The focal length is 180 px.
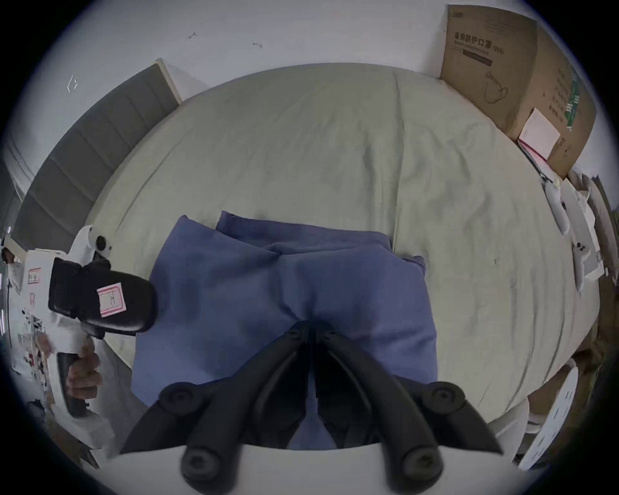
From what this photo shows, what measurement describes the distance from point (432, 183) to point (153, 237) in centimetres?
37.9

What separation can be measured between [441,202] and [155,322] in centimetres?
35.8

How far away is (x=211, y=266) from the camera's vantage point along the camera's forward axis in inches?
6.41

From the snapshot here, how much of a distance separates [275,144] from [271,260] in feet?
0.600

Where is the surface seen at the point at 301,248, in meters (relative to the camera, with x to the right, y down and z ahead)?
(-0.007, 0.000, 0.160)

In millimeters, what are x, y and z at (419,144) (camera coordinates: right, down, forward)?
(164, -154, 213)

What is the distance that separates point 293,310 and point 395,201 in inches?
5.67

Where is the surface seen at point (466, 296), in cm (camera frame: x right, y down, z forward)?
(14.4, 4.4, 12.4)

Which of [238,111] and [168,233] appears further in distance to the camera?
[238,111]

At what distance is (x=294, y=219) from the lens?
0.582 ft

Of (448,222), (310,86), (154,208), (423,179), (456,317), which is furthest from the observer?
(310,86)

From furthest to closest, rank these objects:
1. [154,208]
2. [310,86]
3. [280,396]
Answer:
[310,86] → [154,208] → [280,396]

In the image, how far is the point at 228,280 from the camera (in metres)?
0.157

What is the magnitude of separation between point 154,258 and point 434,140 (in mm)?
450

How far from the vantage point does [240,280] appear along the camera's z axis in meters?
0.156

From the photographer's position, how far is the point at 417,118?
251mm

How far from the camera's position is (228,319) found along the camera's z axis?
0.147 m

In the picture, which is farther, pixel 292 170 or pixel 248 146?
pixel 248 146

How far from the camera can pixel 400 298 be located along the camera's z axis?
12.7cm

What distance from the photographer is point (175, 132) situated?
37.8cm

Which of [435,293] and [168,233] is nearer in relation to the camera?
[435,293]

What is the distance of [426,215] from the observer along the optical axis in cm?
16.2

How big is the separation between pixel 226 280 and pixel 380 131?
0.290 m
